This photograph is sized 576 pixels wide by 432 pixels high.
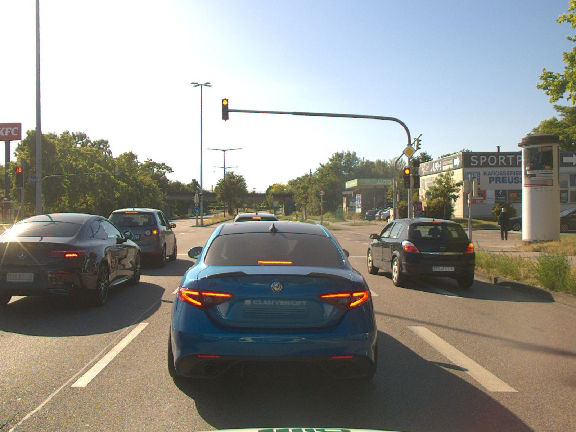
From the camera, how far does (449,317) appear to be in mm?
8898

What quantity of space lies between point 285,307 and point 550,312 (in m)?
6.66

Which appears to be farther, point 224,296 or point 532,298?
point 532,298

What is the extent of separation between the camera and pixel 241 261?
15.1ft

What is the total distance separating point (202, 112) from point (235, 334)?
5830 cm

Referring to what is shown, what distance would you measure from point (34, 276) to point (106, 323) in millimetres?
1393

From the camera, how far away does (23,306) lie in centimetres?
917

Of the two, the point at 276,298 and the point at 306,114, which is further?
the point at 306,114

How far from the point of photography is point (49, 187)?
225ft

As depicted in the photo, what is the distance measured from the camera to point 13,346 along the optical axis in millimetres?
6548

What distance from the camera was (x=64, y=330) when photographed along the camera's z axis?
7444 millimetres

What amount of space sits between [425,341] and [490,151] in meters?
52.6

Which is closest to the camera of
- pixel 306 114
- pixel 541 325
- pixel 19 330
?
pixel 19 330

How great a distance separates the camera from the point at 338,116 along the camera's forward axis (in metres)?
24.8

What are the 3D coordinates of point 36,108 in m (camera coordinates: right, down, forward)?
(-10.95, -4.45, 25.06)

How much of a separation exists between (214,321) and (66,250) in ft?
15.8

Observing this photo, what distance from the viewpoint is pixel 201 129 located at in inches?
2401

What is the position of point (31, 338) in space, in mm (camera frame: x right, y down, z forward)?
(-3125, 1424, 7007)

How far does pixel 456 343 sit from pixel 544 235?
17.5 metres

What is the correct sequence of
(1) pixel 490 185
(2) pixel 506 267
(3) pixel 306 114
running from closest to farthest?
(2) pixel 506 267 < (3) pixel 306 114 < (1) pixel 490 185

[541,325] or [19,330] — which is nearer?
[19,330]

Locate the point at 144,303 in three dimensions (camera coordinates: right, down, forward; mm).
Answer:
(-2409, 1409, 9741)

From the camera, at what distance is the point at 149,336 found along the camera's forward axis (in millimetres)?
7148
